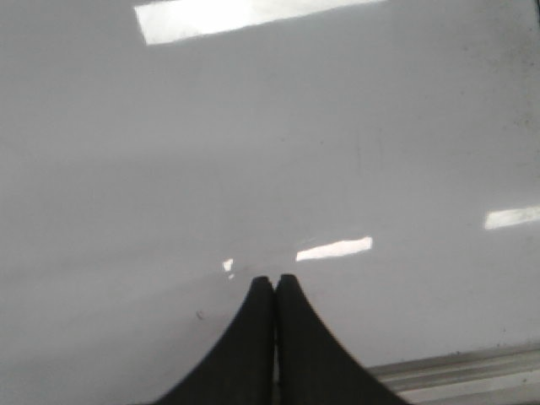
(1) Estimate the camera's range to point (383, 218).
A. 0.10 m B. 0.15 m
Solution: B
(2) how far between point (466, 256) and point (444, 326)
A. 0.03 m B. 0.01 m
Solution: A
(3) Need depth of point (441, 350) from the camera.
A. 0.15 m B. 0.09 m
Solution: A
(4) please estimate depth for point (501, 126)
A. 0.31 m B. 0.15 m
Solution: B
